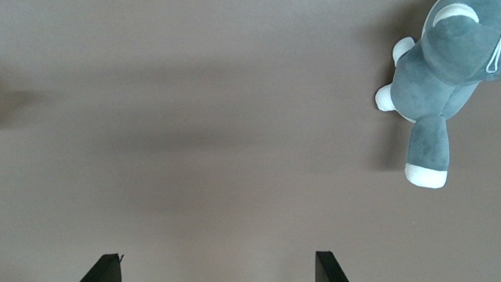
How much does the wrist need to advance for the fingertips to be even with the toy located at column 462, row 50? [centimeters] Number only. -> 20.7
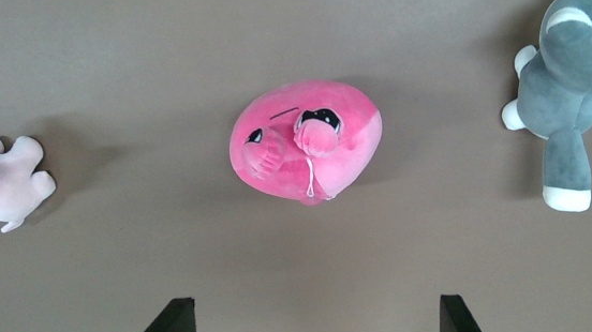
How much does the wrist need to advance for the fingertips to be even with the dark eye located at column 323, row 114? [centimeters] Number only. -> 25.7
